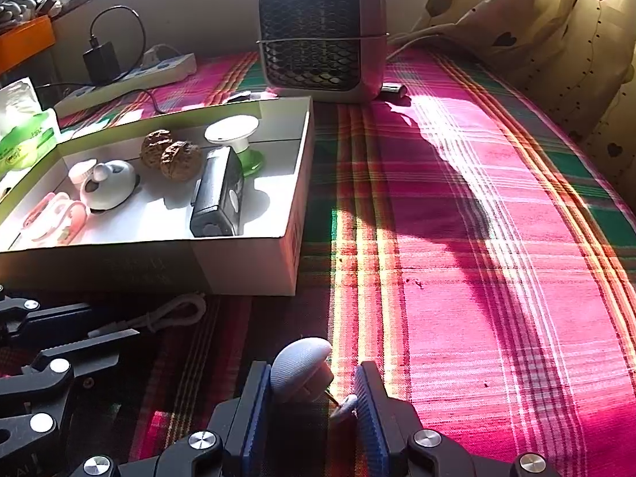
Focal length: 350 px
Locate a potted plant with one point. not in frame
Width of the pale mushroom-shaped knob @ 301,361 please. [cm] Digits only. 1.9
